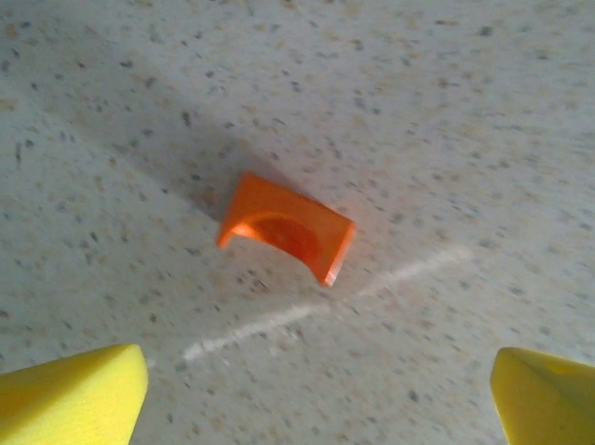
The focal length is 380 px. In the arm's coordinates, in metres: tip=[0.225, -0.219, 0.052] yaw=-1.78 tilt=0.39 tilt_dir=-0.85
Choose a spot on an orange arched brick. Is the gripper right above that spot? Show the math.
Orange arched brick: pixel (285, 232)
Spot straight below the gripper: (290, 306)
Offset right in the image ~ -0.003 m
Offset up in the image ~ 0.027 m
Image right, in the arm's axes = (cos(yaw), sin(yaw)) = (cos(-1.78), sin(-1.78)) = (-0.208, -0.978)
Image up, in the arm's axes = (-sin(yaw), cos(yaw)) = (0.978, -0.208)
Move = offset right * image right + offset up * image up = -0.003 * (-0.208, -0.978) + 0.027 * (0.978, -0.208) = (0.027, -0.003) m
New position = tip + move = (0.225, -0.219) + (0.027, -0.003) = (0.252, -0.222) m
Distance to move = sqrt(0.027**2 + (-0.003)**2) = 0.027 m
Lined up (within 0.02 m)? 0.027 >= 0.02, so no
